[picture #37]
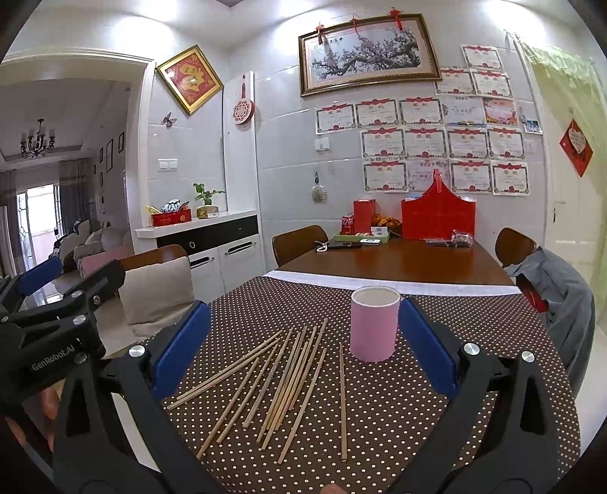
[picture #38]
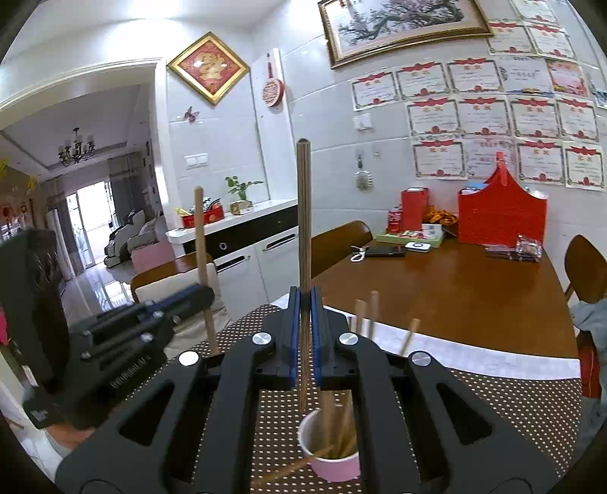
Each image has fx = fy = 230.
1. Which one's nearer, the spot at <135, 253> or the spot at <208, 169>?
spot at <208, 169>
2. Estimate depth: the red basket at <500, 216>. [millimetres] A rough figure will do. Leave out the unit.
670
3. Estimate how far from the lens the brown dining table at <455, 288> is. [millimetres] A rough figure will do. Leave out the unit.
550
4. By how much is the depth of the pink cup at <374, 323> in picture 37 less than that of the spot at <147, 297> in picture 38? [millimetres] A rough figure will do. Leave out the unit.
483
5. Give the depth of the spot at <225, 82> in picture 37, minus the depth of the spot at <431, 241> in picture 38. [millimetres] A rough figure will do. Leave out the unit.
883
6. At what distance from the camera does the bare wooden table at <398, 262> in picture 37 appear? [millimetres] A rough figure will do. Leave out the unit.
832
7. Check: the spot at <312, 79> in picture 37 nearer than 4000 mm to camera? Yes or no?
yes
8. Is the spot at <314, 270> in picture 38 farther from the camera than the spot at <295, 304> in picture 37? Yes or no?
yes
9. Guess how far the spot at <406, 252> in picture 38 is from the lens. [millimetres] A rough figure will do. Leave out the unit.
852
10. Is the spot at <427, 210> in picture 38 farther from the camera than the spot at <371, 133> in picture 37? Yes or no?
no
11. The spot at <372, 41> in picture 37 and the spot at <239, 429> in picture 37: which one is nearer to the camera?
spot at <239, 429> in picture 37
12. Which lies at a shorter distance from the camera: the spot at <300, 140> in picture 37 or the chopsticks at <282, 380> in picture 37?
chopsticks at <282, 380> in picture 37
